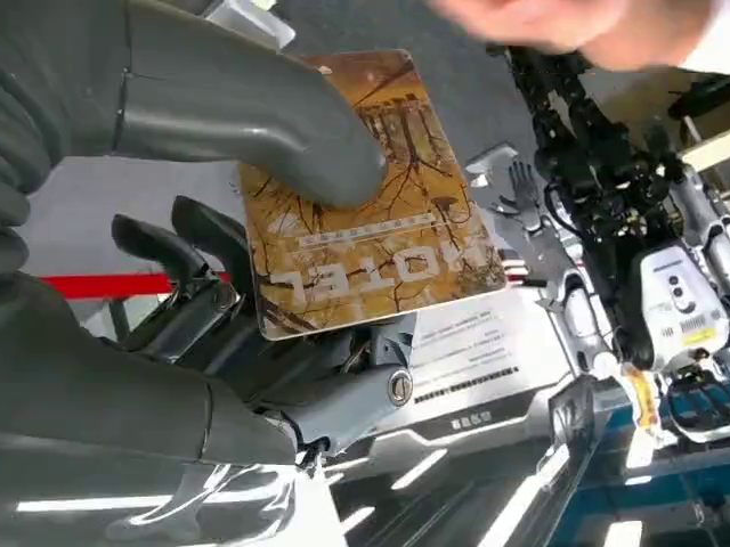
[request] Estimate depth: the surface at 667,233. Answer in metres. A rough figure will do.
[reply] Close to 1.77 m.
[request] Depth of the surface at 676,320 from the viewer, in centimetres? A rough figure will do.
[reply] The camera is 163 cm from the surface at 676,320.
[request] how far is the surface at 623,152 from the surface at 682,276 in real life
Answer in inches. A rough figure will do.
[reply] Around 20 in, point to point.
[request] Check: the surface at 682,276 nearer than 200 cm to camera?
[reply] yes
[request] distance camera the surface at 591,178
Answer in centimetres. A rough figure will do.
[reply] The depth is 184 cm.
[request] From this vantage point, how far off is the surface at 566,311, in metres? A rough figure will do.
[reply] Somewhere near 1.76 m.
